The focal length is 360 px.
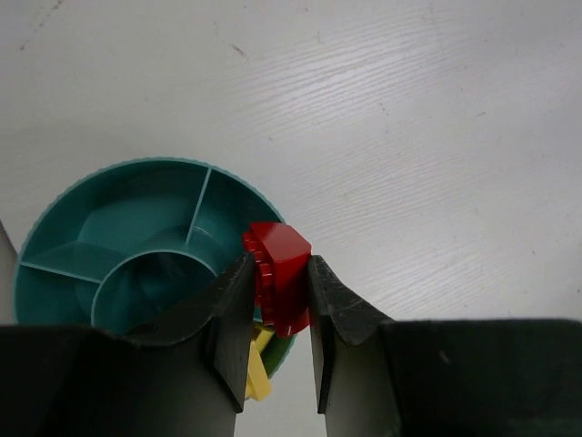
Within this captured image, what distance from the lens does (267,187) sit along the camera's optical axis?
0.29 metres

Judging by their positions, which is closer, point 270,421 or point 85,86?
point 85,86

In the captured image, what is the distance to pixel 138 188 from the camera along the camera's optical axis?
0.24m

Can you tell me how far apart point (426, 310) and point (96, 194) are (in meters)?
0.29

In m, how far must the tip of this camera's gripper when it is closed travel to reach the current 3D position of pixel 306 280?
0.02

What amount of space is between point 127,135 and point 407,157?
229 millimetres

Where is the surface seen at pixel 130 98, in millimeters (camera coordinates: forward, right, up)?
(260, -120, 92)

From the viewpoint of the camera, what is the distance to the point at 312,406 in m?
0.32

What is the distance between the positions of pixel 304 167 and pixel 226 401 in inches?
8.88

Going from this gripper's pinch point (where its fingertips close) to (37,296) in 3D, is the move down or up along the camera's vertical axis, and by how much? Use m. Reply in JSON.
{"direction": "down", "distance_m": 0.023}

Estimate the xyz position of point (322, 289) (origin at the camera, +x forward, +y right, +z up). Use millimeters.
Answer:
(101, 8, -19)

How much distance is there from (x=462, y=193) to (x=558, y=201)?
0.11 m

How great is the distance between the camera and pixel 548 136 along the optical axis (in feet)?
1.12

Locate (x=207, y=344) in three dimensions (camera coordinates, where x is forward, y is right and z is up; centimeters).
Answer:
(7.0, -1.7, -2.4)

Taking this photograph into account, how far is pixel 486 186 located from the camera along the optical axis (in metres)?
0.33

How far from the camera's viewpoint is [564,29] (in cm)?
33.3

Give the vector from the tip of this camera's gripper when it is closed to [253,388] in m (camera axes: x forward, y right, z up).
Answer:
(0.032, -0.015, -0.068)

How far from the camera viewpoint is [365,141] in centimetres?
30.2

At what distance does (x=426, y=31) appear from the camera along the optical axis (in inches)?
11.96

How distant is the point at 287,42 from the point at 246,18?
1.39 inches

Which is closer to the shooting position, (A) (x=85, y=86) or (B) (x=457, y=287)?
(A) (x=85, y=86)

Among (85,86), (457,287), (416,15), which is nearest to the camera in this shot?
(85,86)

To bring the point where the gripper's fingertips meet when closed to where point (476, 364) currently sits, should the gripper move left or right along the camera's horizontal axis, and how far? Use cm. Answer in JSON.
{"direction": "right", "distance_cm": 2.2}

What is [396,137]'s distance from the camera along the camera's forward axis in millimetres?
308

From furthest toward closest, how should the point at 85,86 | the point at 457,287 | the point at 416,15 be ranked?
the point at 457,287, the point at 416,15, the point at 85,86

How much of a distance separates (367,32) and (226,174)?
194 millimetres
